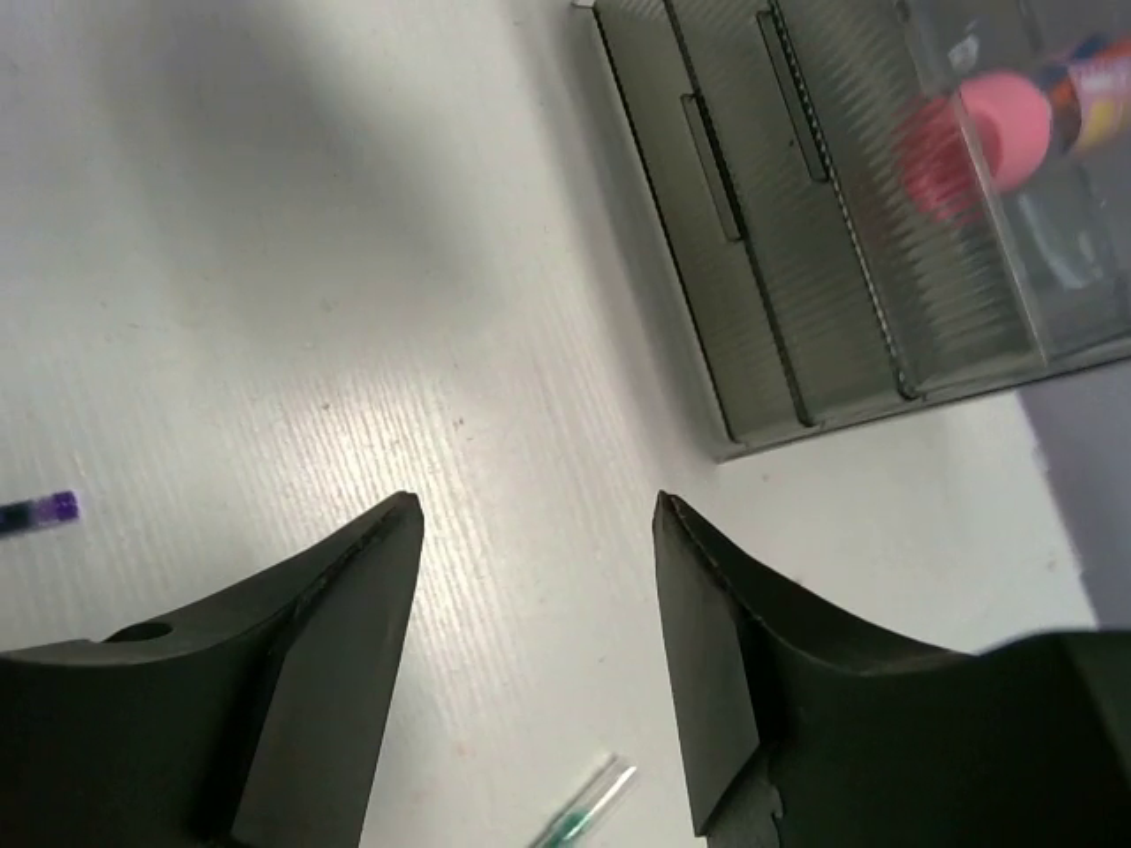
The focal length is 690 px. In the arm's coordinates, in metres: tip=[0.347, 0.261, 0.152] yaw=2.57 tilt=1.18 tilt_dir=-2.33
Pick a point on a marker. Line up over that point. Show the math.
Marker: at (22, 516)
Going straight down, the gripper lands at: (404, 556)
Offset right in the picture ≈ -0.124 m
Offset up in the picture ≈ 0.007 m
Picture right, in the arm's axes = (cos(yaw), sin(yaw)) = (cos(2.57), sin(2.57)) = (-0.841, 0.541)
Picture up, in the arm's axes = (-sin(yaw), cos(yaw)) = (-0.541, -0.841)
Move = offset right × picture right + offset up × picture up = -0.124 × (-0.841, 0.541) + 0.007 × (-0.541, -0.841) = (0.100, -0.073) m
Goal = tip + move = (0.347, 0.261) + (0.100, -0.073) = (0.447, 0.188) m
Length of the move = √(0.100² + (-0.073)²) = 0.124 m
Lined up before the move (within 0.02 m)? 0.124 ≥ 0.02, so no
